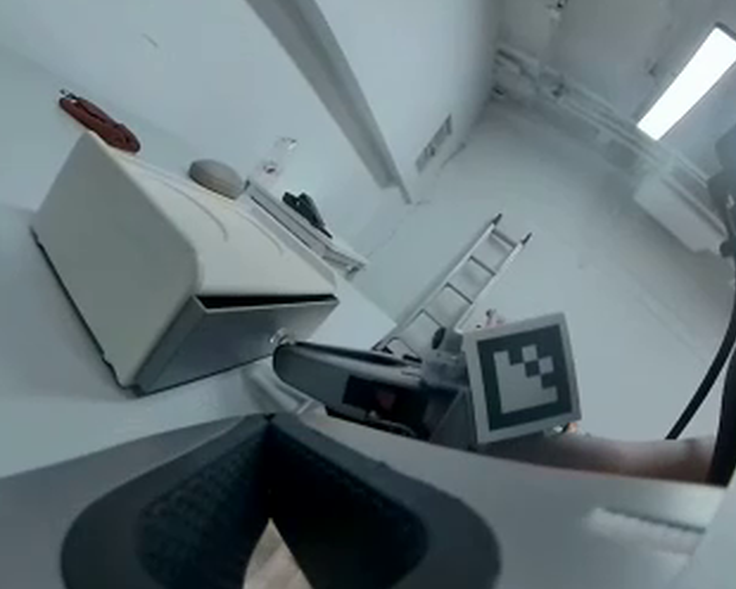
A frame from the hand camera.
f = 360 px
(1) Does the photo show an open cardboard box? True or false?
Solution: false
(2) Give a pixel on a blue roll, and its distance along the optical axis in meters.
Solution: I can't spot any blue roll.
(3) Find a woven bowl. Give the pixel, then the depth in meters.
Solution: I'd need a view that shows the woven bowl, and this one doesn't.
